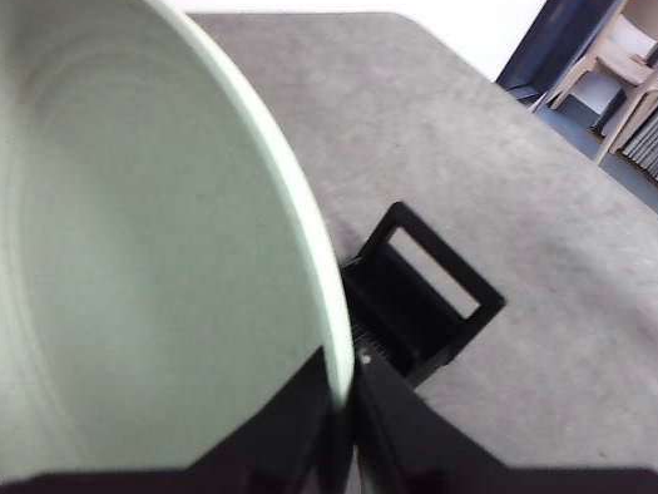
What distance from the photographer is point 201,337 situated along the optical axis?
0.17 meters

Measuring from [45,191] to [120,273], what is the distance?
0.04 meters

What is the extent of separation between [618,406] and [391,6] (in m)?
0.77

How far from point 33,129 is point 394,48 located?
0.78m

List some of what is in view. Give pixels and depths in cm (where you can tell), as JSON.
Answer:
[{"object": "beige chair", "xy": [636, 57]}, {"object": "green plate", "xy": [124, 232], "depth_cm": 18.5}, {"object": "rack", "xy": [424, 295], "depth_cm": 46.6}]

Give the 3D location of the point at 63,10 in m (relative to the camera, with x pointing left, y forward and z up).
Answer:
(0.073, 0.159, 0.065)

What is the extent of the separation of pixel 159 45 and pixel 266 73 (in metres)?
0.56

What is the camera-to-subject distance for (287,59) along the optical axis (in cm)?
73.5

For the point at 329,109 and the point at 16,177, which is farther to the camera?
the point at 329,109

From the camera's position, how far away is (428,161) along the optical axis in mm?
692

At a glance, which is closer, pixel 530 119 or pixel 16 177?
pixel 16 177

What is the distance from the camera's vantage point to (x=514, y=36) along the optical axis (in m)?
1.49

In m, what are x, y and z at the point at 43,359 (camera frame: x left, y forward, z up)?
(0.108, 0.221, -0.043)

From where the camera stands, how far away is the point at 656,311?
665 millimetres

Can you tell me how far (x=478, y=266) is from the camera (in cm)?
58.4

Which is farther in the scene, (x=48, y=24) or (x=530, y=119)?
(x=530, y=119)

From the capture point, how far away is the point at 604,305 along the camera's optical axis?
0.63 metres

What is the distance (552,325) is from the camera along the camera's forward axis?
56.6 cm
